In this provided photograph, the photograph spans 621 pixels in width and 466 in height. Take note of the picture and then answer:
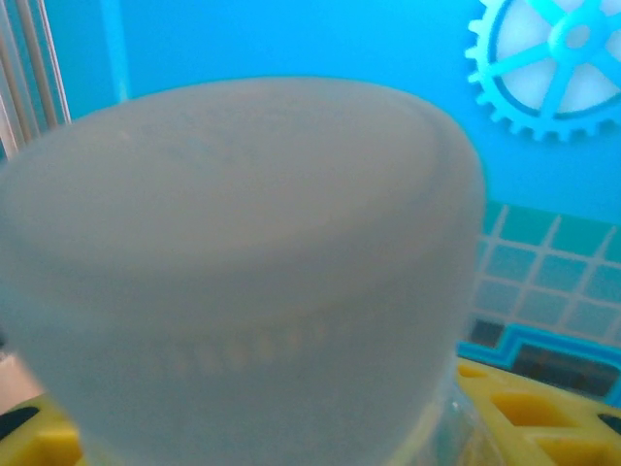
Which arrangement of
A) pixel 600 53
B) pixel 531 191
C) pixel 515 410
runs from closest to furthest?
pixel 515 410 → pixel 600 53 → pixel 531 191

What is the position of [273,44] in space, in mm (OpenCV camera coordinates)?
(-27, -138, 275)

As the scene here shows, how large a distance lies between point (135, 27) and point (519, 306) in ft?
1.262

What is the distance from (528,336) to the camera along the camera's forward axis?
0.329 meters

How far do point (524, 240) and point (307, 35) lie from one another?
8.84 inches

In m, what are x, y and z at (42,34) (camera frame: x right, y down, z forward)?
(-0.217, -0.160, 0.303)

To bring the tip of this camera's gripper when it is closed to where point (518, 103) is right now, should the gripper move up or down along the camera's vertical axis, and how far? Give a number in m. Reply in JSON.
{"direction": "up", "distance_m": 0.121}

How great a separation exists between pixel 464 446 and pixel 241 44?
290mm

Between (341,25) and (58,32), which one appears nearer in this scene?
(341,25)

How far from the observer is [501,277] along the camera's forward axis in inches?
12.24

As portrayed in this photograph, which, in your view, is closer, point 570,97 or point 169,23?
point 570,97

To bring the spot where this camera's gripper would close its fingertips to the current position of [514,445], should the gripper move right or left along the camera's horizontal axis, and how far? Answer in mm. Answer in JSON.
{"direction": "right", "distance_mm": 28}

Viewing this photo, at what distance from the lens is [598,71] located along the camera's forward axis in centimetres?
23.3

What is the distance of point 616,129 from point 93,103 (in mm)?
405

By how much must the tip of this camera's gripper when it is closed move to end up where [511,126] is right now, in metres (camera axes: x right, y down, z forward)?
(0.138, -0.107, 0.166)

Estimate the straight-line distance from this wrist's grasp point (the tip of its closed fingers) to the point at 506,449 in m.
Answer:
0.048

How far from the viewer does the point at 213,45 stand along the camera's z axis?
11.17 inches

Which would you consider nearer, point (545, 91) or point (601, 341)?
point (545, 91)

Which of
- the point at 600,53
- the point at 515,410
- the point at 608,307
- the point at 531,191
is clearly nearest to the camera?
the point at 515,410

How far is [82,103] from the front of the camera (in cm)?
33.5

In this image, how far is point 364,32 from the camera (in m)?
0.257

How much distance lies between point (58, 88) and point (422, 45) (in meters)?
0.307

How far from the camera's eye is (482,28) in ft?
0.783

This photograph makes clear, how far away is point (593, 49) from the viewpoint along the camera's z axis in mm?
229

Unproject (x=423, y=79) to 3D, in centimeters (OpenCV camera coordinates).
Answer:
(7.9, -10.7, 26.1)

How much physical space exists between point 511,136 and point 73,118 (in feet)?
1.224

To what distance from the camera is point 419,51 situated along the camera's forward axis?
10.01 inches
